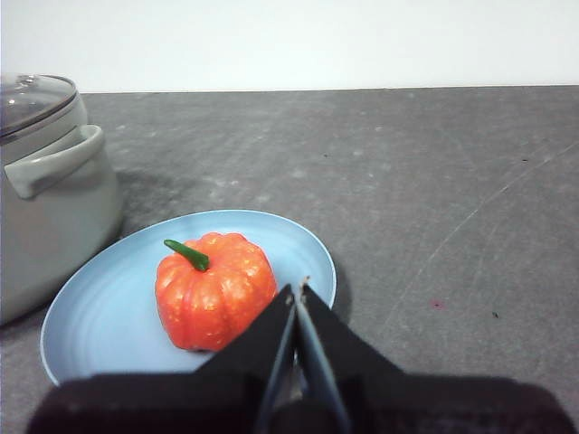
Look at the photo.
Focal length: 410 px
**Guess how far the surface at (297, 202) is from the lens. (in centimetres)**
42.5 cm.

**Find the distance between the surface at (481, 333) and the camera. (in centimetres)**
Its depth is about 26.5 cm.

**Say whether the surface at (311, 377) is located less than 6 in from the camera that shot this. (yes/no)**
yes

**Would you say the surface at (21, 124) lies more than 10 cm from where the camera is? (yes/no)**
yes

